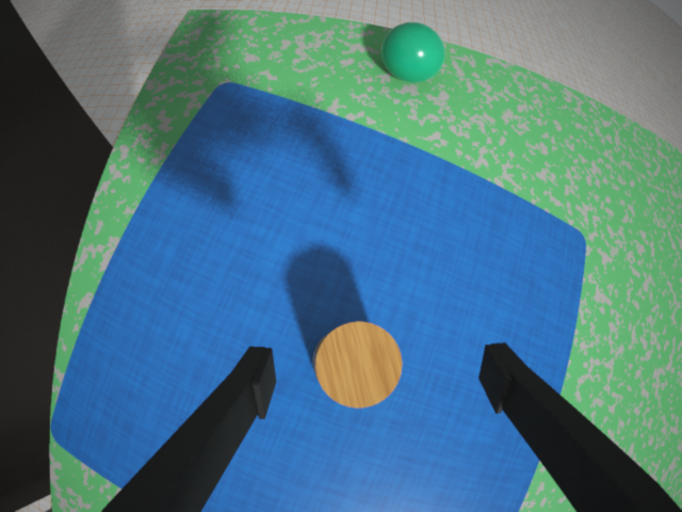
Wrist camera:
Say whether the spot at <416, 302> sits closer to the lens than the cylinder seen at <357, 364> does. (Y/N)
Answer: N
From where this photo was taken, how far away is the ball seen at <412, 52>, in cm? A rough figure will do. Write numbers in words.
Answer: Twenty-five centimetres
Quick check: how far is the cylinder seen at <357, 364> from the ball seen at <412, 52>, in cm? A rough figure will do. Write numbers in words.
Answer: Twenty-four centimetres
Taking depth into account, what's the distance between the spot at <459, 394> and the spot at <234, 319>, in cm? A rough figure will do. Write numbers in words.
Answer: Sixteen centimetres
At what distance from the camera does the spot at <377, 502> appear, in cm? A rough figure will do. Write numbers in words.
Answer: Twenty centimetres
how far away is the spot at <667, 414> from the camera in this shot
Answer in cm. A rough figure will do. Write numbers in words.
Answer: Twenty-three centimetres
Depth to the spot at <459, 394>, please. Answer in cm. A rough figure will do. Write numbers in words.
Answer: Twenty-two centimetres
